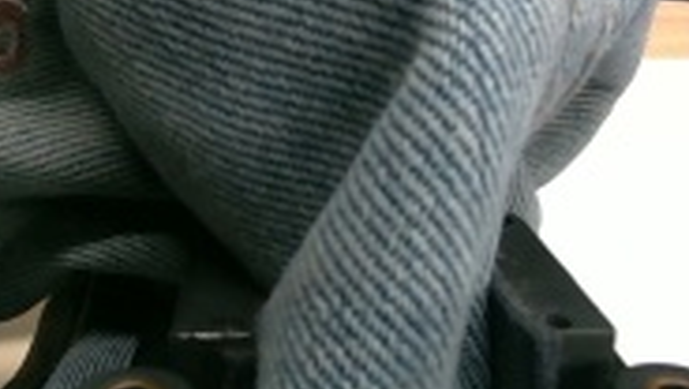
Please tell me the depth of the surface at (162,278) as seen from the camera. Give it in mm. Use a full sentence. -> In camera coordinates, the surface at (162,278) has a depth of 95 mm.
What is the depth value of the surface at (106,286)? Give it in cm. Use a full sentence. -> In this image, the depth of the surface at (106,286) is roughly 10.0 cm.
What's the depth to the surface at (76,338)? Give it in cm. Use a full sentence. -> The camera sees the surface at (76,338) at a depth of 9.5 cm.
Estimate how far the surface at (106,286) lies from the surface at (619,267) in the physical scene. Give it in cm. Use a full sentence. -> The distance of the surface at (619,267) from the surface at (106,286) is about 40.2 cm.
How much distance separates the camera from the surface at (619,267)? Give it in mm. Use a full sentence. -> The surface at (619,267) sits 458 mm from the camera.
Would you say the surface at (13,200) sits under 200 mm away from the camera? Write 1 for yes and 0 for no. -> 1
